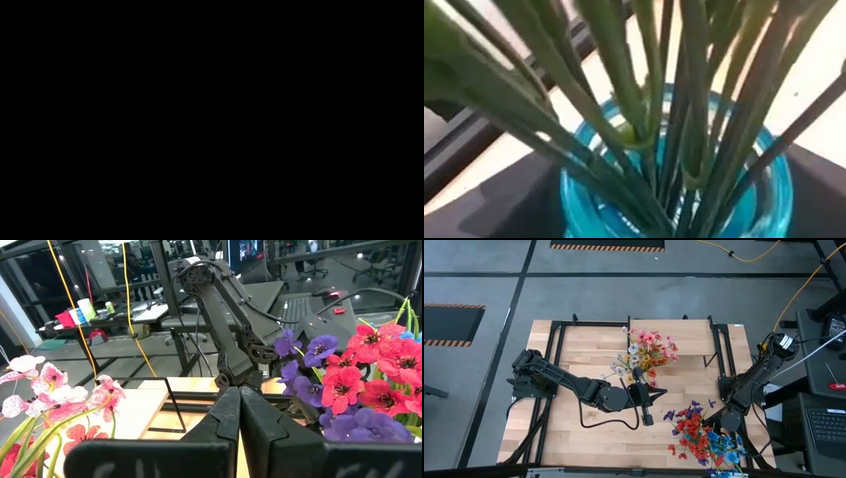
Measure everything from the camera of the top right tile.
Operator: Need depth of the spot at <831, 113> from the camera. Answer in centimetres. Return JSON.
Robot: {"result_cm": 25.2}
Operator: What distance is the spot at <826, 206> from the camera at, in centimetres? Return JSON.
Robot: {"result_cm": 8.2}
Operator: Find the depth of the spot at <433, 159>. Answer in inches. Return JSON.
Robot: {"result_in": 8.9}
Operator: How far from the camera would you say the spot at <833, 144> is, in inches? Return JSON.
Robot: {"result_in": 9.4}
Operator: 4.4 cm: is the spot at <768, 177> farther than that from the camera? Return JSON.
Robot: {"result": true}
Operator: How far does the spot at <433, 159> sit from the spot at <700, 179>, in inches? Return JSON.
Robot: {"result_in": 7.4}
